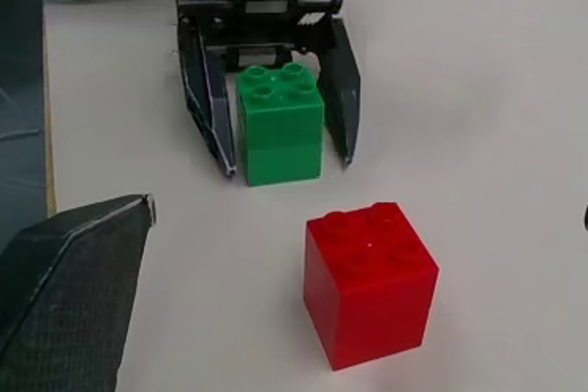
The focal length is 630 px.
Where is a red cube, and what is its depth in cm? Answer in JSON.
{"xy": [372, 283], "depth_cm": 17.5}
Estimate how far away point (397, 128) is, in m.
0.295
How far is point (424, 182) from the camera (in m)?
0.265
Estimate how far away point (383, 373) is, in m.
0.191
